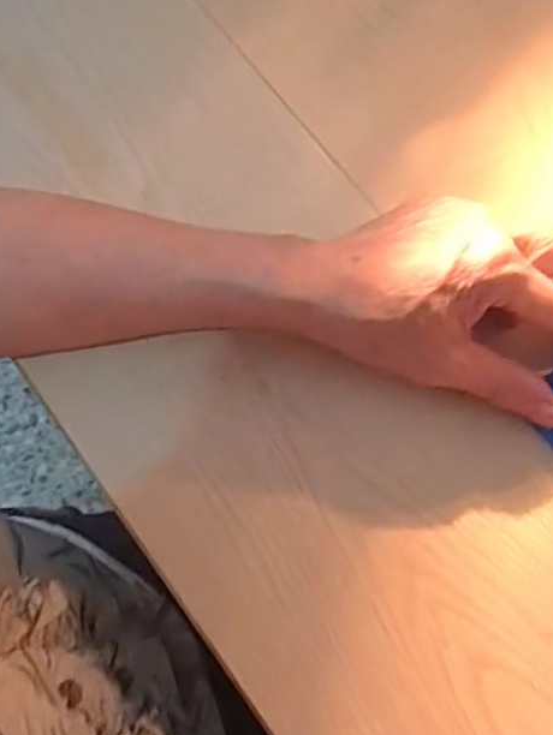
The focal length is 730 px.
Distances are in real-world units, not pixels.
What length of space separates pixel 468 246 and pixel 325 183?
98 millimetres

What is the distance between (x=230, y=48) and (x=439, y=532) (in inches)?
10.84

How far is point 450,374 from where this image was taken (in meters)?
0.34

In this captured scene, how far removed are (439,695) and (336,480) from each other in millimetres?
103

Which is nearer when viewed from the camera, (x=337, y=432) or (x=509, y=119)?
(x=337, y=432)

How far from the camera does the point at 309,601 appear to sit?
34.4 cm

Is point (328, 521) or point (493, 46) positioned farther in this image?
point (493, 46)

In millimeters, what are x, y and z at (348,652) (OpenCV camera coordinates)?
(32, 128, 339)

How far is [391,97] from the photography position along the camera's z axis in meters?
0.40

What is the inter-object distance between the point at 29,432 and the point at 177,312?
0.82 m

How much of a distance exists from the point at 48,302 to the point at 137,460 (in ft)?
0.29

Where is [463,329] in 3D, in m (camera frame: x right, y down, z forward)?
(0.082, -0.017, 0.324)

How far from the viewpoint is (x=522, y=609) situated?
34.8cm

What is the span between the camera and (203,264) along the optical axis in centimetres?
31.7

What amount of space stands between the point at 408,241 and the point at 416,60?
14.6 centimetres

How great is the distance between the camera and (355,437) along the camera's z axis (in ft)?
1.18

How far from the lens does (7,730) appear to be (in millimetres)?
251

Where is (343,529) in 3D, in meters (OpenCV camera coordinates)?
(0.031, 0.076, 0.352)

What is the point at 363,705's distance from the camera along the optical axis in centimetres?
33.6

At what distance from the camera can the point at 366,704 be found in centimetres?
33.6

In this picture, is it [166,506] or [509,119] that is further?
[509,119]
